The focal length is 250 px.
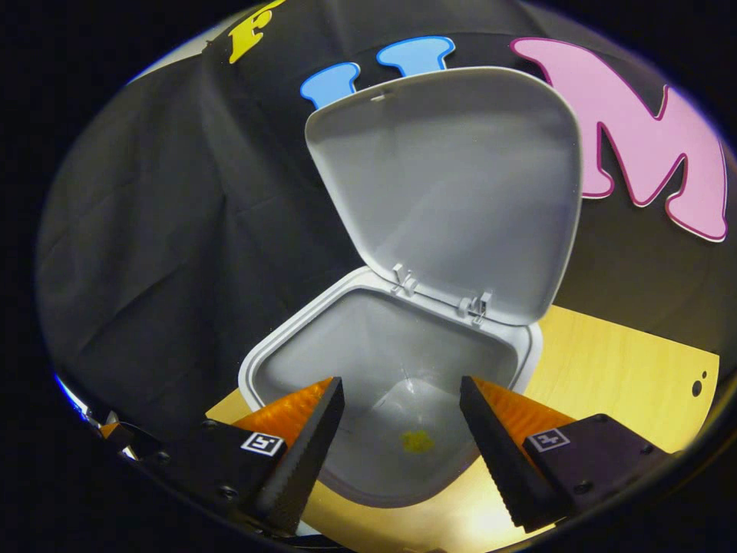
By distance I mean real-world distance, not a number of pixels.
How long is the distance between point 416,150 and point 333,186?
0.313 ft

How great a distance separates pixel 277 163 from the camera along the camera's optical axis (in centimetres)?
48.8

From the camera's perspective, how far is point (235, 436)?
66 mm

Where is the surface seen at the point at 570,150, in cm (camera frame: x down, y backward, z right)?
(-6.1, -6.2, 8.1)

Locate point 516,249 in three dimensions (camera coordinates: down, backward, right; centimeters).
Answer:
(-1.9, -12.5, 8.6)

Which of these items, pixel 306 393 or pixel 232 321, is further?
pixel 232 321

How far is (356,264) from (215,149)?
0.550 metres

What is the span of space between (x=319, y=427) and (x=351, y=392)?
28.2 centimetres

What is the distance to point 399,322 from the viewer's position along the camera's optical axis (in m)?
0.295

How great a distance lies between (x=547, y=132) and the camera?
0.064 metres

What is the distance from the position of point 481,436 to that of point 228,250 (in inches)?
34.57

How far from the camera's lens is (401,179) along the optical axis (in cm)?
14.9

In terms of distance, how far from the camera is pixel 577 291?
1.221ft

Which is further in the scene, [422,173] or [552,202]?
[422,173]

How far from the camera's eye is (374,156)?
14.6 cm

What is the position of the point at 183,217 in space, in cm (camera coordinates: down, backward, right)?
(-21.4, -59.8, -59.2)

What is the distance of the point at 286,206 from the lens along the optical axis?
0.577 metres

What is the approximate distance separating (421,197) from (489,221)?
0.159 ft

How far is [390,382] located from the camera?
1.313 feet

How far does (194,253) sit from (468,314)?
88.3cm

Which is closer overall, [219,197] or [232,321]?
[219,197]

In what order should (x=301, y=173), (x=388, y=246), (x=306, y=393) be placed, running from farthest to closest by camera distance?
1. (x=301, y=173)
2. (x=388, y=246)
3. (x=306, y=393)

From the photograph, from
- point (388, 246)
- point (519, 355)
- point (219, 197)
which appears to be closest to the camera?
point (519, 355)
